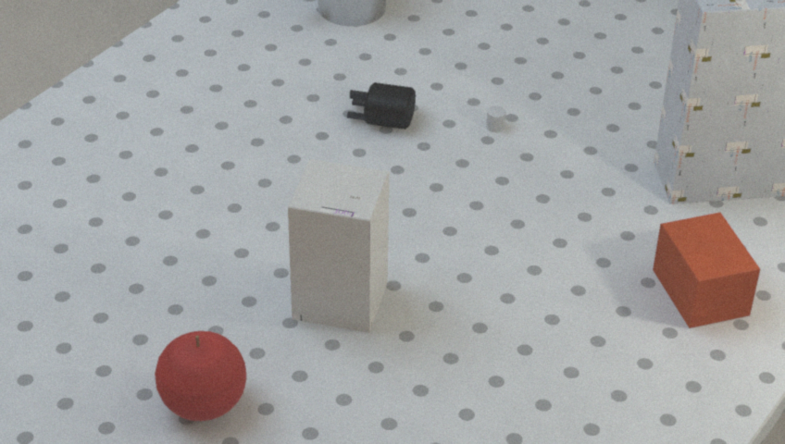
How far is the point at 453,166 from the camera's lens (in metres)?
1.508

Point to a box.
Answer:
(705, 269)

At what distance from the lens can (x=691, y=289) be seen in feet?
4.344

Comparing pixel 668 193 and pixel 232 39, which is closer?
pixel 668 193

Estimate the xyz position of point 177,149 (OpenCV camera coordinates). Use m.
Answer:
(-0.207, -0.070, 1.521)

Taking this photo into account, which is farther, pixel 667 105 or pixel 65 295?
pixel 667 105

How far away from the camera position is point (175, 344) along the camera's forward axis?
48.62 inches

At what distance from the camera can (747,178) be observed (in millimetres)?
1460

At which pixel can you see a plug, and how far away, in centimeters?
(384,105), 153.0 centimeters

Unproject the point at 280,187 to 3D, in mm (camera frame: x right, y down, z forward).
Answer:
(-105, -32, 1480)

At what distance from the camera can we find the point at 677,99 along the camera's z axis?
1423mm

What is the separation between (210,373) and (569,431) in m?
0.287

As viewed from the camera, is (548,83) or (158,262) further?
(548,83)

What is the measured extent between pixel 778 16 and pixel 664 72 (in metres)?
0.291

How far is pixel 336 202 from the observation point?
126.9 centimetres

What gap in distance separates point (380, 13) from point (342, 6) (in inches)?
1.81

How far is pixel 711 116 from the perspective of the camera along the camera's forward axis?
140.6 cm

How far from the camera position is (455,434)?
1.251m

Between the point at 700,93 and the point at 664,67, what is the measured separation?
0.835 ft
